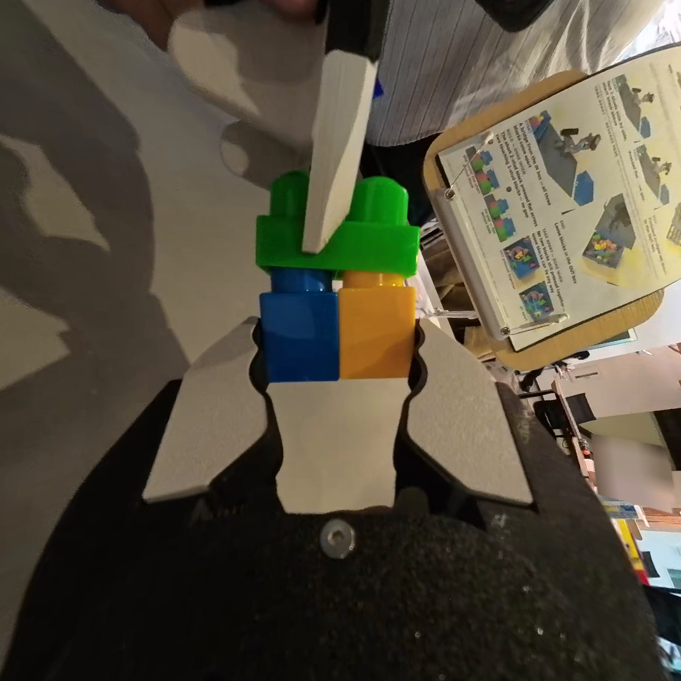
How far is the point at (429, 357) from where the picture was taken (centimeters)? 9.9
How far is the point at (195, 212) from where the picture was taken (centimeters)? 21.7
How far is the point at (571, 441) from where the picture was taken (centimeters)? 254.4
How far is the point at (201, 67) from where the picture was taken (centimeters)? 8.3
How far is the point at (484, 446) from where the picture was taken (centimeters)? 7.0
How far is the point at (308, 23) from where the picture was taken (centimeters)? 8.5
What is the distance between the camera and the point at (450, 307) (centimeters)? 146.3
